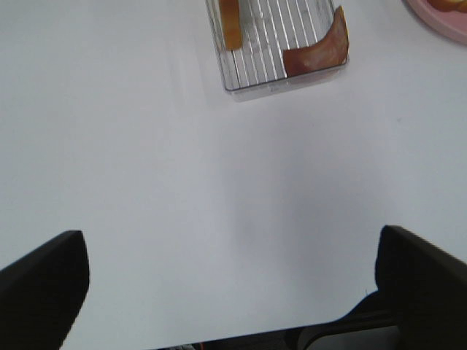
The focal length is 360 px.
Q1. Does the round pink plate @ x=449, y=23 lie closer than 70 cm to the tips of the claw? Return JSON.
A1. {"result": true}

